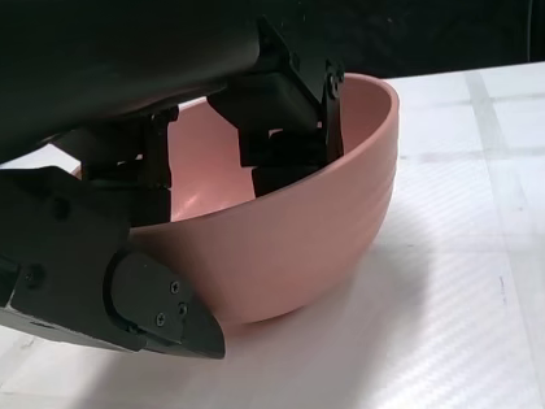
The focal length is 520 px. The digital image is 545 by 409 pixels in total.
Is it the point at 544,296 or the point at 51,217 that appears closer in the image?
the point at 51,217

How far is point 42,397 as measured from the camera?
0.164 metres

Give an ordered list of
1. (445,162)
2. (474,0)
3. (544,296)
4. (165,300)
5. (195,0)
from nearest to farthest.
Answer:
(195,0) < (165,300) < (544,296) < (445,162) < (474,0)

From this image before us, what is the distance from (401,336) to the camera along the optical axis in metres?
0.160

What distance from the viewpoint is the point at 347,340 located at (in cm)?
16.3

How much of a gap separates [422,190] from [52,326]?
194mm

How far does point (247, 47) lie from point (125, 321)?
58 millimetres

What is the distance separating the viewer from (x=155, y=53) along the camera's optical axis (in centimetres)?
7.2

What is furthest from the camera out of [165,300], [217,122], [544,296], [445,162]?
[445,162]

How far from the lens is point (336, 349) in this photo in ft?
0.526

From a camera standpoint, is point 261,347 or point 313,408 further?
point 261,347

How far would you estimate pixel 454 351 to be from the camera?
5.92 inches

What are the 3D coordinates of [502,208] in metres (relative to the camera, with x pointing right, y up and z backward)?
(0.097, -0.002, -0.218)

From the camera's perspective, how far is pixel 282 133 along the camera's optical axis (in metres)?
0.144

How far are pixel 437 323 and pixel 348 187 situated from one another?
61 millimetres

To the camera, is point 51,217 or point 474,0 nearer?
point 51,217

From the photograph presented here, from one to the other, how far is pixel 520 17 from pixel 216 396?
2.388 ft

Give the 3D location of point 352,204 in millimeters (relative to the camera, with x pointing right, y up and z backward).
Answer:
(21, 0, -137)

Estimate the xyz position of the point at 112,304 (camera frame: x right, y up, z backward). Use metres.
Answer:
(-0.031, -0.019, -0.098)

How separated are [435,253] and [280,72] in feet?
0.364

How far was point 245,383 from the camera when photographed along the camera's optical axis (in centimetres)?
15.4

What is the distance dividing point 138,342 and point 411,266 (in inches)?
4.61

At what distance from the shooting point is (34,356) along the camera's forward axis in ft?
0.604
